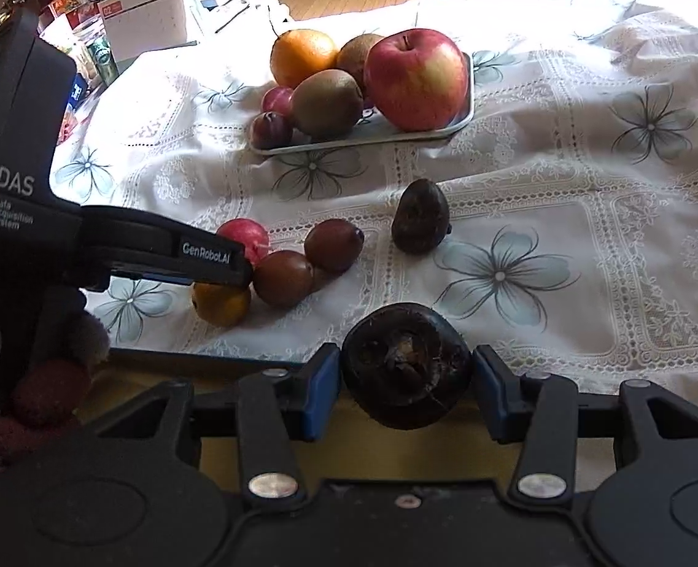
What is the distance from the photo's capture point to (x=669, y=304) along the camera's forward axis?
19.9cm

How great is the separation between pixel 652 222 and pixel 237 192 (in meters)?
0.313

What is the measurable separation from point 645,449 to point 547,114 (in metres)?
0.288

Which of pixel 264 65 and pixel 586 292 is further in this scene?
pixel 264 65

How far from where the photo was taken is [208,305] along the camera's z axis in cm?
27.6

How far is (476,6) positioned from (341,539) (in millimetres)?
630

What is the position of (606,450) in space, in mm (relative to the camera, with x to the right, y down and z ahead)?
(104, 72, 160)

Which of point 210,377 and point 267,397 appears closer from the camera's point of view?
point 267,397

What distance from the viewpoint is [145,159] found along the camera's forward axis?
0.422 m

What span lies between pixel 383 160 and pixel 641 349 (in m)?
0.220

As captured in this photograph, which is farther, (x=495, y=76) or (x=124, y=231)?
(x=495, y=76)

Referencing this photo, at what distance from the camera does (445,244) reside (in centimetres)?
27.2

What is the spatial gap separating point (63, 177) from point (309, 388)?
1.366 ft

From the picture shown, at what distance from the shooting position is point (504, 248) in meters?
0.253

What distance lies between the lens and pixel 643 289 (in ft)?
0.681

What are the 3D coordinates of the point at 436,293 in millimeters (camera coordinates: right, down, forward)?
(48, 6, 249)

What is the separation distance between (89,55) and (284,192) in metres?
0.982

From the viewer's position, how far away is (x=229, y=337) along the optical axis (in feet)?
0.920

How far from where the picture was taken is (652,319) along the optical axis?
7.78 inches

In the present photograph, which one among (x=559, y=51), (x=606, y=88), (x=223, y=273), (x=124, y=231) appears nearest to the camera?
(x=124, y=231)

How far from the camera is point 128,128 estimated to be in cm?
45.2

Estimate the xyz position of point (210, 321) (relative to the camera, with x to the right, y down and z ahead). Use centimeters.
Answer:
(-8.8, 2.5, 28.2)

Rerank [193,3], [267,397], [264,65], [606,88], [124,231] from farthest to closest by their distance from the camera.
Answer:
[193,3], [264,65], [606,88], [124,231], [267,397]
